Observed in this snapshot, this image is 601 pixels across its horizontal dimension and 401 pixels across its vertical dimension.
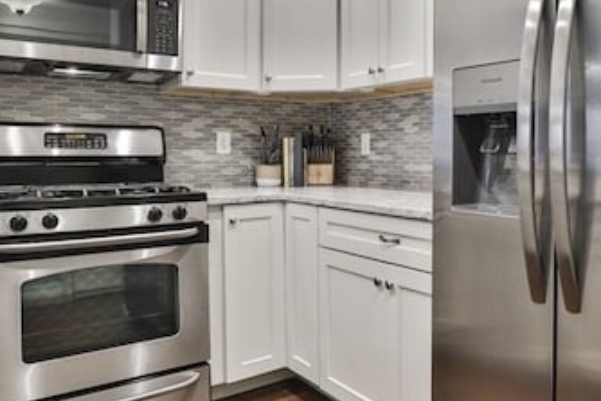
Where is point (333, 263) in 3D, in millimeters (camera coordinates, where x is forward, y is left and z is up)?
(2392, -140, -248)

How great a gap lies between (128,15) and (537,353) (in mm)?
2159

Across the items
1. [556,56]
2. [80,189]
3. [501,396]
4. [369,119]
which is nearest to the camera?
[556,56]

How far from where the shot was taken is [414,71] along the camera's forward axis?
7.83 ft

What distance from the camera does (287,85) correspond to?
9.73 ft

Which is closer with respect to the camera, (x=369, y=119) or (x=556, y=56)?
(x=556, y=56)

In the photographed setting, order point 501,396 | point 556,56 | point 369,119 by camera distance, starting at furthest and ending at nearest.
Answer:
point 369,119 > point 501,396 > point 556,56

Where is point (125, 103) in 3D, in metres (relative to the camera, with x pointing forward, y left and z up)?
(2.97, 0.82, 0.47)

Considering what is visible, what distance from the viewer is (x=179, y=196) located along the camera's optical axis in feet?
8.11

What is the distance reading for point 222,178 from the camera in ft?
10.6

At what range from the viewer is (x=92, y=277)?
2.37 metres

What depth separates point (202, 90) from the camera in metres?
3.04

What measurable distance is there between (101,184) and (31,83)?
0.52m

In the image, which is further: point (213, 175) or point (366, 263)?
point (213, 175)

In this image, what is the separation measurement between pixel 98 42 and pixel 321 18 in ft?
3.29

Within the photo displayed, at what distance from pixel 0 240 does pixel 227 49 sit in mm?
1284

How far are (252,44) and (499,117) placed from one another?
1747 mm

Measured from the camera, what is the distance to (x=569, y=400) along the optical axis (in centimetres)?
118

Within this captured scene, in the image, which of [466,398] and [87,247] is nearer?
[466,398]

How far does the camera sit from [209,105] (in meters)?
3.19

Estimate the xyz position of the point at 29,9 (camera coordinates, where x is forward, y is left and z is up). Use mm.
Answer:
(2467, 1038, 748)

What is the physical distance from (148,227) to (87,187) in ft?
1.37

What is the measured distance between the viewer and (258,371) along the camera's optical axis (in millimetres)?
2724
